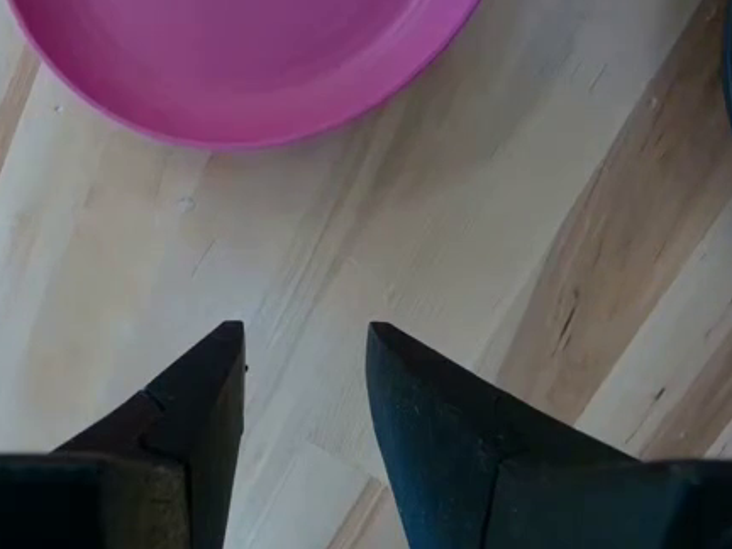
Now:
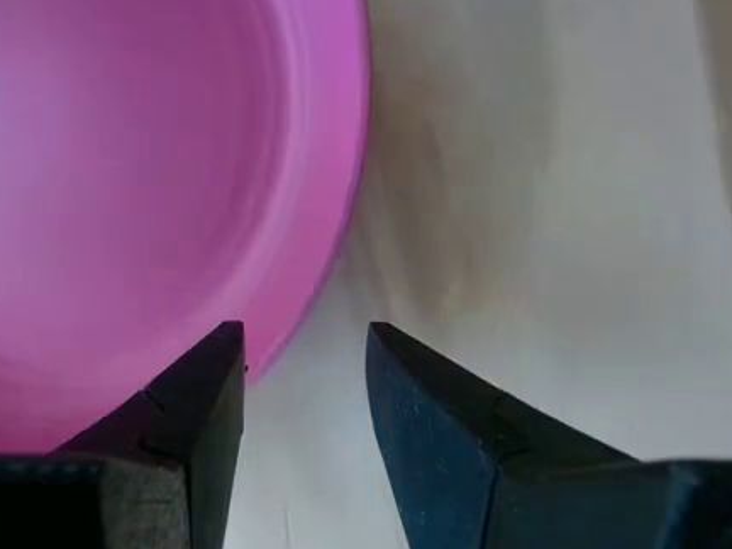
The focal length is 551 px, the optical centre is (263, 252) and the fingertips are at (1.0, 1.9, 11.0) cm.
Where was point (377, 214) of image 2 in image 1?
[394, 117]
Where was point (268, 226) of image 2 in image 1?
[339, 76]
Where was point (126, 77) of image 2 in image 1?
out of view
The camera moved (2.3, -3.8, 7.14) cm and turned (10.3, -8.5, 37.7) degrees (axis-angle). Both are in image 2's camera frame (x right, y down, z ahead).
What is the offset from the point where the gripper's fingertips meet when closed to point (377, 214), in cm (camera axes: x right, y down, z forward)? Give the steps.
Match in image 1: (394, 117)
Lens distortion: small
Without the rotation = (394, 117) rotated by (-10.3, 8.5, -37.7) degrees = (391, 132)
Parallax in y = 132 − 214 = -82 px
Pixels from centre = 132 − 252 = -120 px
Depth = (focal length × move down − pixels from centre × move ahead) ÷ parallax = (551 × (-3.8) − (-120) × 7.14) ÷ (-82) = (-2093.8 − (-856.8)) ÷ (-82) = -1237 ÷ (-82) = 15.1 cm
Right of the camera = (x − centre x) × depth ÷ focal length = (377 − 263) × 15.1 ÷ 551 = 3.1 cm
Down from the camera = (y − centre y) × depth ÷ focal length = (214 − 252) × 15.1 ÷ 551 = -1.0 cm
From the fingertips = (right, down, depth) − fingertips = (3.1, -1.0, 15.1) − (1.0, 1.9, 11.0) = (2.1, -2.9, 4.1) cm
Between the fingers? no
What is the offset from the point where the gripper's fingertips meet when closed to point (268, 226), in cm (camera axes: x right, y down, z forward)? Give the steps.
Match in image 1: (339, 76)
Lens distortion: small
Without the rotation = (339, 76) rotated by (-10.3, 8.5, -37.7) degrees = (323, 137)
Parallax in y = 137 − 226 = -89 px
Pixels from centre = 137 − 252 = -115 px
Depth = (focal length × move down − pixels from centre × move ahead) ÷ parallax = (551 × (-3.8) − (-115) × 7.14) ÷ (-89) = (-2093.8 − (-821.1)) ÷ (-89) = -1272.7 ÷ (-89) = 14.3 cm
Right of the camera = (x − centre x) × depth ÷ focal length = (268 − 263) × 14.3 ÷ 551 = 0.1 cm
Down from the camera = (y − centre y) × depth ÷ focal length = (226 − 252) × 14.3 ÷ 551 = -0.7 cm
From the fingertips = (right, down, depth) − fingertips = (0.1, -0.7, 14.3) − (1.0, 1.9, 11.0) = (-0.9, -2.6, 3.3) cm
Between the fingers? no
